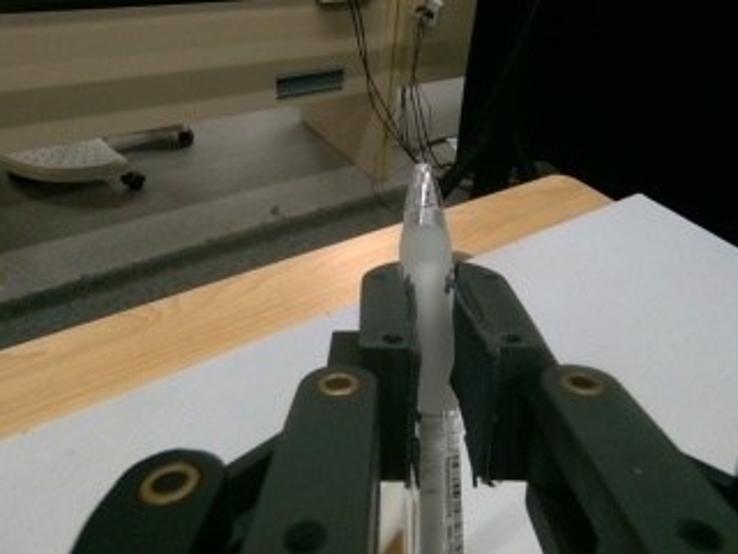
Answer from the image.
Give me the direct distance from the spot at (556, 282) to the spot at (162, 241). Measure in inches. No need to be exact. roughly 51 inches
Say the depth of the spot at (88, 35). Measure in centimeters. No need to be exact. roughly 110 centimeters
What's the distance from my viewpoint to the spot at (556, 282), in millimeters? roughly 425 millimeters
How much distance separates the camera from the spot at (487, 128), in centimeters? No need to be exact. roughly 141 centimeters
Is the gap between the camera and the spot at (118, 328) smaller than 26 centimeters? no
